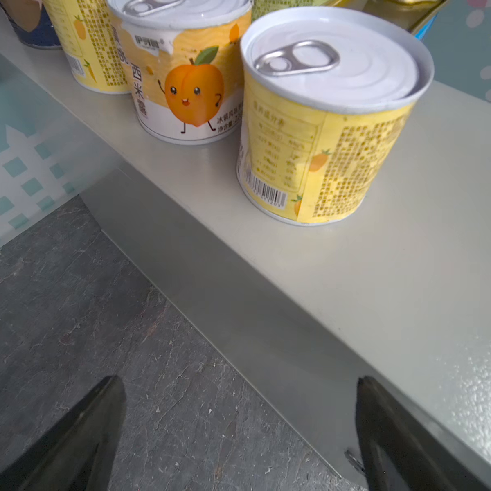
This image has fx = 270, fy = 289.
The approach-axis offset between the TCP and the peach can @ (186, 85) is 9.8 centimetres.
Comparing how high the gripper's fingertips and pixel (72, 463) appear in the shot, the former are higher.
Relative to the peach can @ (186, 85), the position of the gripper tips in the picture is lower.
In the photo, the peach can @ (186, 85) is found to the left of the gripper.
